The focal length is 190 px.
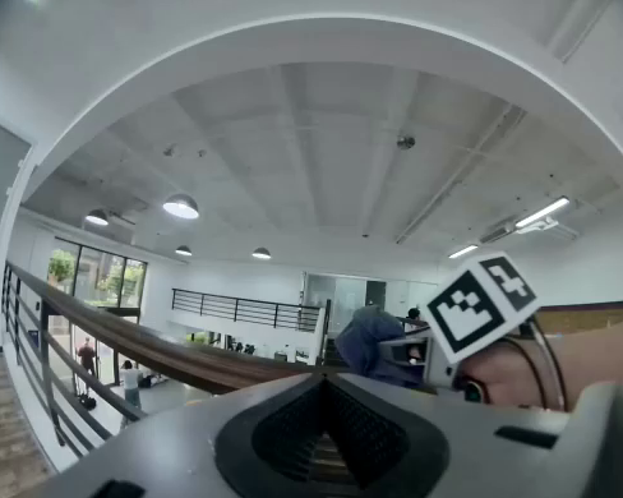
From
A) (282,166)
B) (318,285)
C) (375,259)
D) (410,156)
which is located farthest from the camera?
(318,285)

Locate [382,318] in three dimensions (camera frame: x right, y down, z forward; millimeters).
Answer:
(106, 103, 263)

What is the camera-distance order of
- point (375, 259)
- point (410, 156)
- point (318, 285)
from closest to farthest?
point (410, 156)
point (375, 259)
point (318, 285)

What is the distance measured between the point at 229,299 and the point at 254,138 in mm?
5633

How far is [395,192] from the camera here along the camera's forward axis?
157.10 inches

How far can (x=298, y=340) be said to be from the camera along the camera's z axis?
5.922 meters

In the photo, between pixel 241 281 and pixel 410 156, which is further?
pixel 241 281

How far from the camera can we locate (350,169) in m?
3.619

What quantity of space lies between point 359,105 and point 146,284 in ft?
26.961

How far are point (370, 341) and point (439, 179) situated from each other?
13.350 ft

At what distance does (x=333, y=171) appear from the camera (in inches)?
148.38

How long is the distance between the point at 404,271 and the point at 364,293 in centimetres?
223.6

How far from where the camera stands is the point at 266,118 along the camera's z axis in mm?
2682

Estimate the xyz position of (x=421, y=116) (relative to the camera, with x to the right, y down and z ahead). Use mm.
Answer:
(1460, -1863, 2197)

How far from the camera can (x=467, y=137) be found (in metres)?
2.169

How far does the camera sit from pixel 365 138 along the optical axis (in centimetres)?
284.8

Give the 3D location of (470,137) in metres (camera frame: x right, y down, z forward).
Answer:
(2.248, -1.718, 2.147)

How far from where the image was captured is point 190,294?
22.837 ft

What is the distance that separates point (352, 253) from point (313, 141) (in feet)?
13.732

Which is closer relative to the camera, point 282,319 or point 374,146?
point 374,146

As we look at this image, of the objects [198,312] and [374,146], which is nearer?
[374,146]

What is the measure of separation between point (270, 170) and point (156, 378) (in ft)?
26.917

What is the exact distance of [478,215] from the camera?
11.862 feet
